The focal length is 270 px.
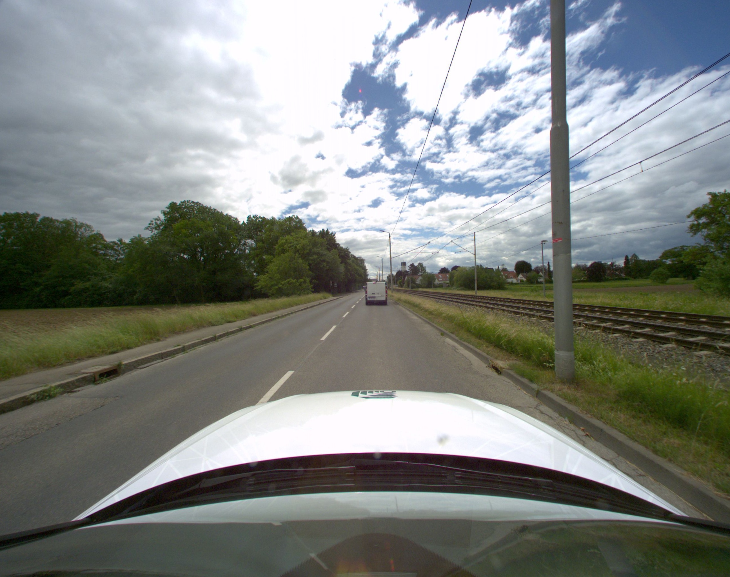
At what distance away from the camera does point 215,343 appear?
841cm

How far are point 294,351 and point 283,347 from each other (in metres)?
0.77

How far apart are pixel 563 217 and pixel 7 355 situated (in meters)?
10.2

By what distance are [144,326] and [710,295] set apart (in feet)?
111

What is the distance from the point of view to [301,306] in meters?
23.2

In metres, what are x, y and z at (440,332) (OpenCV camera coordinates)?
(2.22, 1.42, 8.60)

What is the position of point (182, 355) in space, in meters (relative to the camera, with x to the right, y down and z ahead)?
(-4.78, 1.72, 6.95)

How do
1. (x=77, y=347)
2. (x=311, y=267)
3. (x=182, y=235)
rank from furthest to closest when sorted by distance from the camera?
(x=182, y=235) → (x=311, y=267) → (x=77, y=347)

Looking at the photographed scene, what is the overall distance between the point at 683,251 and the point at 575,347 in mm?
27331

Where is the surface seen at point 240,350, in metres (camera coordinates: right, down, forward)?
(-3.41, 1.65, 7.21)

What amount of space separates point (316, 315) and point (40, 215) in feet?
313

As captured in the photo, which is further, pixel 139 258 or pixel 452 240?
pixel 139 258

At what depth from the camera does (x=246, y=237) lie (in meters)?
66.0

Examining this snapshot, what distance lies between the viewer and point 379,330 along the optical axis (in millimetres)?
9458

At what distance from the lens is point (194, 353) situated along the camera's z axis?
283 inches

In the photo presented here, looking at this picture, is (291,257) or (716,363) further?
(291,257)

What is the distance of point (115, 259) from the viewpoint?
7844 centimetres

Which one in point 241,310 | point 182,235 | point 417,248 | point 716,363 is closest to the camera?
point 716,363

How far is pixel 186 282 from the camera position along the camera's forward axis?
6893 centimetres

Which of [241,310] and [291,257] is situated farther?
[291,257]

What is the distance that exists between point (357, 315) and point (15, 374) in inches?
433

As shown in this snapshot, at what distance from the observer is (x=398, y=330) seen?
952 centimetres

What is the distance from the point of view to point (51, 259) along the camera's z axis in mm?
64531
